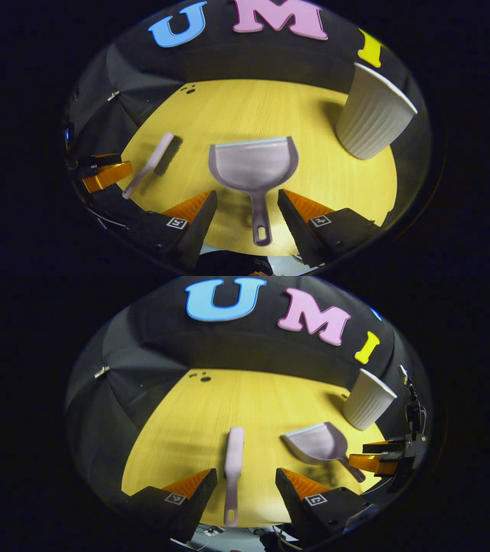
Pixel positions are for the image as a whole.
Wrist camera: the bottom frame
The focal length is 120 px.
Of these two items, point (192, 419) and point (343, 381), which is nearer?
point (192, 419)

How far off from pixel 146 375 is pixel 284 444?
0.660m

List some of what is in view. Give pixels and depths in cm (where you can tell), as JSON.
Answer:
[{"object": "small lilac broom", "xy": [234, 463]}, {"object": "yellow desktop", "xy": [214, 414], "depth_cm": 36.0}, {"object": "dustpan", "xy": [317, 443], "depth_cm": 29.9}]

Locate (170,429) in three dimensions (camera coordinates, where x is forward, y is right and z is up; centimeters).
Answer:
(30.3, -21.0, -4.1)

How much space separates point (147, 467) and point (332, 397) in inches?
31.11

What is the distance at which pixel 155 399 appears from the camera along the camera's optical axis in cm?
44.9

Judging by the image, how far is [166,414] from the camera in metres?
0.338

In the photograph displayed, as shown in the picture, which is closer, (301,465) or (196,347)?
(301,465)

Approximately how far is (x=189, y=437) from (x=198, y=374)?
0.395 metres

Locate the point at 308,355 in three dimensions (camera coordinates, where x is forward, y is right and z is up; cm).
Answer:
(45.7, 29.9, 32.7)

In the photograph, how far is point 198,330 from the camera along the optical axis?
0.339 metres

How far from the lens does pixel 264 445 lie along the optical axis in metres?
0.300

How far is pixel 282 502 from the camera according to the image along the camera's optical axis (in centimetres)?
18.9

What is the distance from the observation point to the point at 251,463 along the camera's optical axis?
0.260 m

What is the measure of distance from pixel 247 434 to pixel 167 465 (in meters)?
0.223

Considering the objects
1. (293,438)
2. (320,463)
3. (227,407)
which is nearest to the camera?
(320,463)

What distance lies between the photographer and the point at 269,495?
0.667 ft

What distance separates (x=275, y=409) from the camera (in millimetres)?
401
